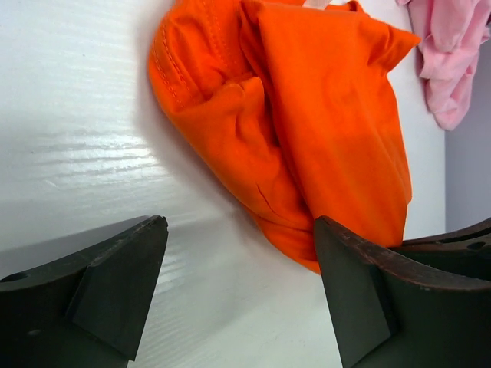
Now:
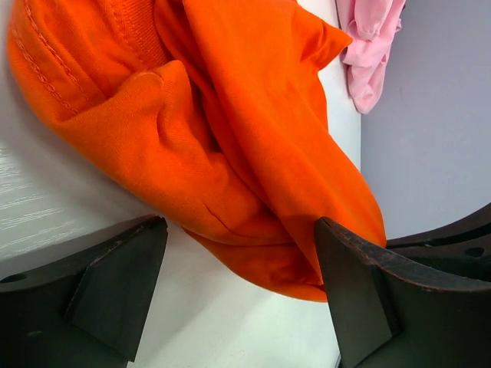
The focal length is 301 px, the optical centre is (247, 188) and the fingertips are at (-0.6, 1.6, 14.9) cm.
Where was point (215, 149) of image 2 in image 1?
[276, 144]
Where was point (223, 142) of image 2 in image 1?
[281, 139]
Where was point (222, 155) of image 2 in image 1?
[280, 150]
